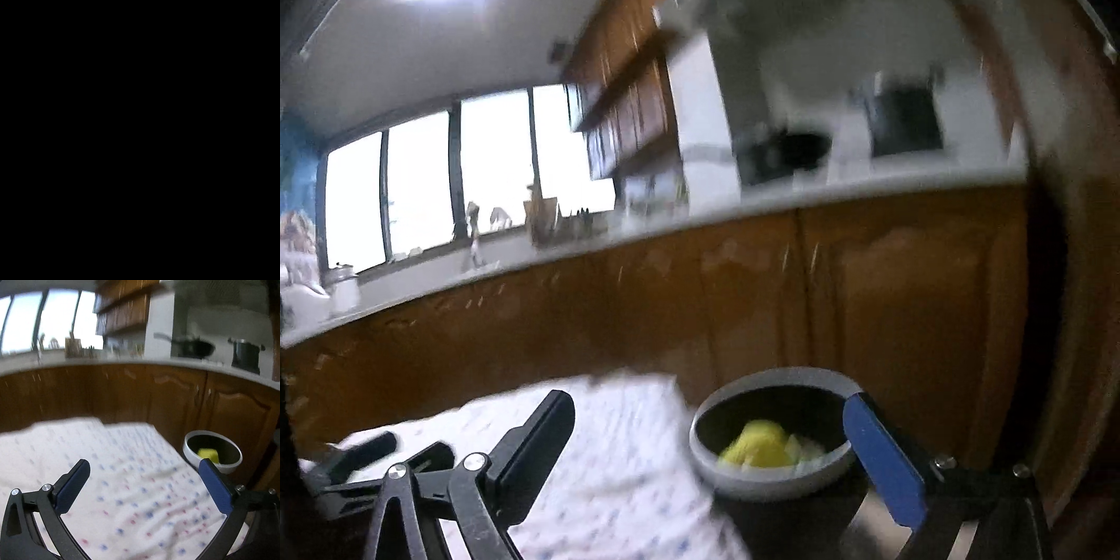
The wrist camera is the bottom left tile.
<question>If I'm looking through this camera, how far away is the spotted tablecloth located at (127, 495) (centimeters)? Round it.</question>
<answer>23</answer>
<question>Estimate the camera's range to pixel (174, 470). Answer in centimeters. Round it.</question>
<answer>30</answer>
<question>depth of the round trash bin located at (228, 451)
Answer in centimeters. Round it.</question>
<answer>39</answer>
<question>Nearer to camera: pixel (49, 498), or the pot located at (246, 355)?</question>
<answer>pixel (49, 498)</answer>
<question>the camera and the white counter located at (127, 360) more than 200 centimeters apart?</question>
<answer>no</answer>
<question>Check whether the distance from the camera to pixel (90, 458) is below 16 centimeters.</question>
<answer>no</answer>
